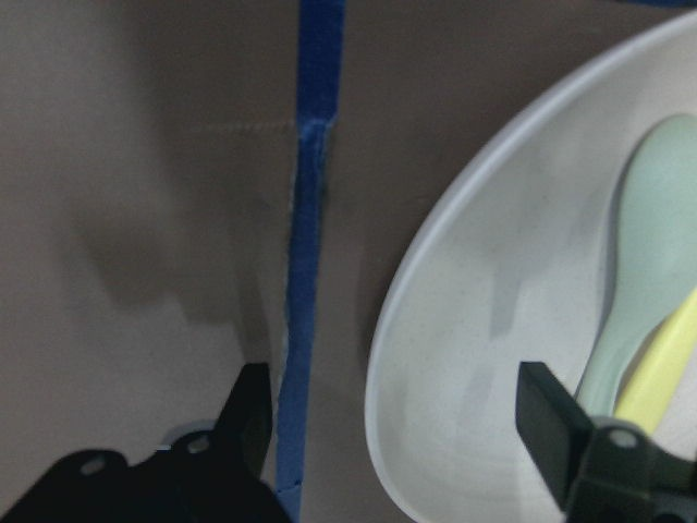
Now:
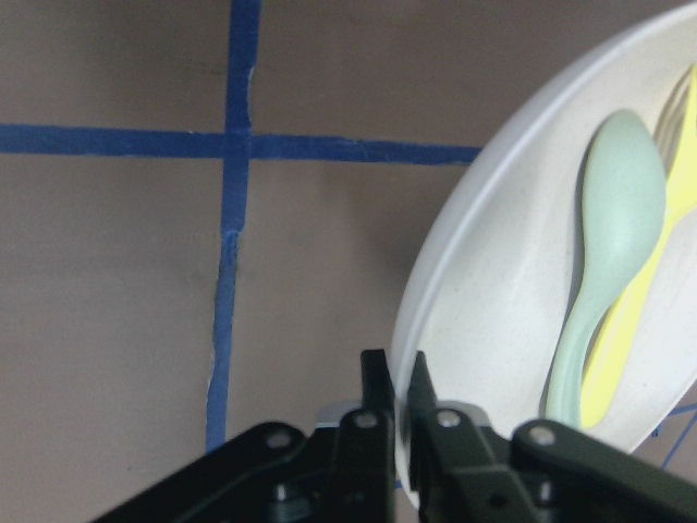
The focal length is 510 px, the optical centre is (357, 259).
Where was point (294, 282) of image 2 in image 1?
[414, 220]
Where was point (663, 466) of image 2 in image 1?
out of view
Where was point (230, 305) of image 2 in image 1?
[312, 257]
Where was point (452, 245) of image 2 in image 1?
moved
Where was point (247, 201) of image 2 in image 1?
[343, 62]
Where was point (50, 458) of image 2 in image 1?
hidden
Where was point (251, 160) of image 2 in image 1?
out of view
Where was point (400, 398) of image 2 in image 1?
moved
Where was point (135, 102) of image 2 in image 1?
out of view
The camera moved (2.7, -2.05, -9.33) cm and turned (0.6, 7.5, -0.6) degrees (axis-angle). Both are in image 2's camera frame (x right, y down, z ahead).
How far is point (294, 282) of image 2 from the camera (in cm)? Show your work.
Match in image 1: (414, 220)
Lens distortion: small
Corrected for the turn = (414, 220) rotated by (-0.6, -7.5, 0.6) degrees = (347, 226)
Shift in y = 226 - 282 = -56 px
Pixels from centre = 226 - 259 = -33 px
Depth = (focal length × move down - pixels from centre × move ahead) / shift = (510 × (-2.05) - (-33) × (-9.33)) / (-56) = (-1045.5 - 307.89) / (-56) = -1353.39 / (-56) = 24.2 cm
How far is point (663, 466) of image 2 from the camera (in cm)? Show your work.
Match in image 1: out of view, so can't triangulate
Depth ≈ 55.4 cm
